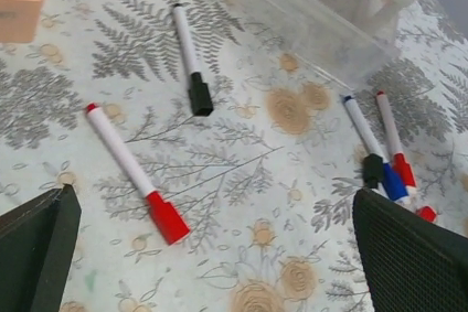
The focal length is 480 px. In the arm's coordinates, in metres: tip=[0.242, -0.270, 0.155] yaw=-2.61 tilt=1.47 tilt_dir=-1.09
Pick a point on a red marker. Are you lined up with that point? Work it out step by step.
Red marker: pixel (173, 228)
Spot straight below the gripper: (91, 300)
Offset right in the image ≈ 0.042 m
Offset up in the image ≈ 0.046 m
Image right, in the arm's axes = (cos(yaw), sin(yaw)) = (cos(-2.61), sin(-2.61)) = (-0.862, -0.507)
Image up, in the arm's axes = (-sin(yaw), cos(yaw)) = (0.507, -0.862)
Move = offset right · image right + offset up · image up = 0.042 · (-0.862, -0.507) + 0.046 · (0.507, -0.862) = (-0.013, -0.061) m
New position = tip + move = (0.242, -0.270) + (-0.013, -0.061) = (0.229, -0.331) m
Distance to move = √((-0.013)² + (-0.061)²) = 0.062 m
Lined up (within 0.02 m)? 0.062 ≥ 0.02, so no
